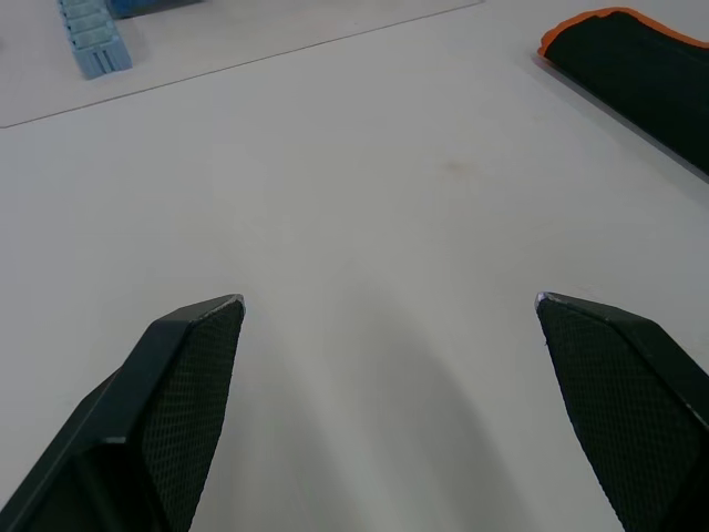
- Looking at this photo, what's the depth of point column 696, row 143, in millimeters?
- About 209 millimeters.
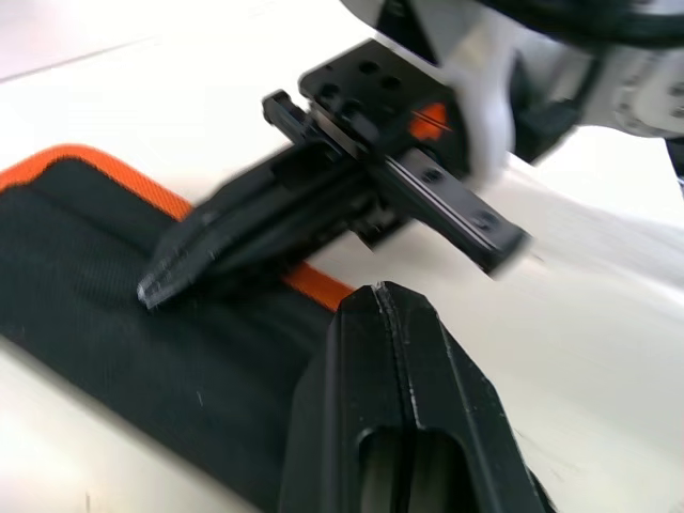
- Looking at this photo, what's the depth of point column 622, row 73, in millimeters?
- About 141 millimeters.
